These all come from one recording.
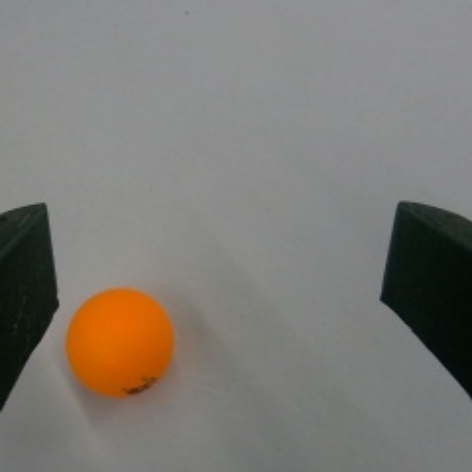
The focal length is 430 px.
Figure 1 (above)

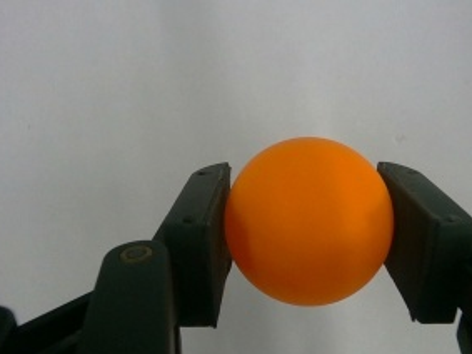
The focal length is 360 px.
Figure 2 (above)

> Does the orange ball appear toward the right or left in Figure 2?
right
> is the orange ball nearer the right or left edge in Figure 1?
left
